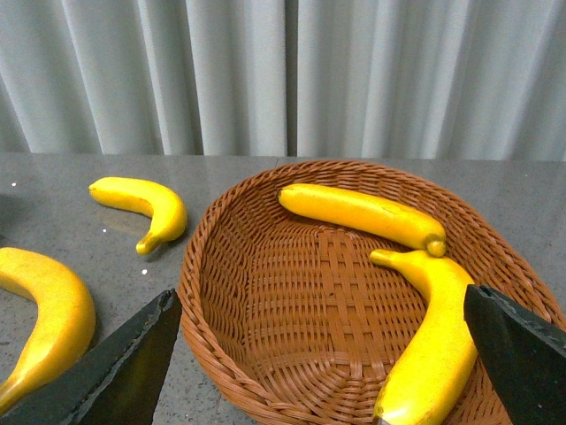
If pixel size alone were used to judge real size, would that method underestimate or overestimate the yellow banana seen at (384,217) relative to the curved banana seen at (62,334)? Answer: Underestimate.
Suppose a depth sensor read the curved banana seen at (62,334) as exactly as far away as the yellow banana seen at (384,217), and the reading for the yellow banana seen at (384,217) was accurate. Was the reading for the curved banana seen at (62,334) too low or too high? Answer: Too high.
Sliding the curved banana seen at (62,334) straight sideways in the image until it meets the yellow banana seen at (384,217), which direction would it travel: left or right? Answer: Right.
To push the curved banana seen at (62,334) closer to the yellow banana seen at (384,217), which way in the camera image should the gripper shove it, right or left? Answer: Right.
